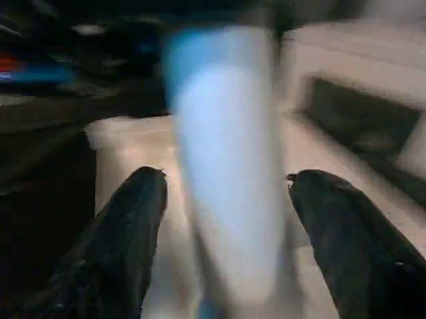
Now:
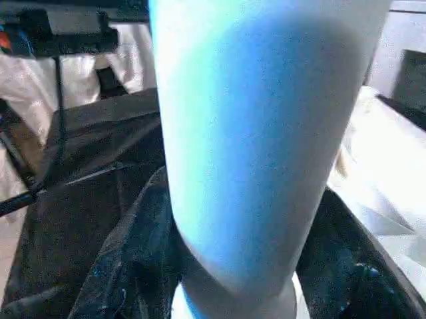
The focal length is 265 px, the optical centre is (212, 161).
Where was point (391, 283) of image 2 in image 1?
on the gripper
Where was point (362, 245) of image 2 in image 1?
on the gripper
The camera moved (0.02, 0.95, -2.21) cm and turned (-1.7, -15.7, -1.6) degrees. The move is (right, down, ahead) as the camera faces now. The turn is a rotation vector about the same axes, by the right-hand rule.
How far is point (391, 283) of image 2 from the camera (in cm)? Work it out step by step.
In image 1: it moves with the camera, so can't triangulate
Estimated depth ≈ 5.8 cm
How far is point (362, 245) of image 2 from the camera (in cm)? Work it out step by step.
In image 1: it moves with the camera, so can't triangulate
Estimated depth ≈ 6.5 cm
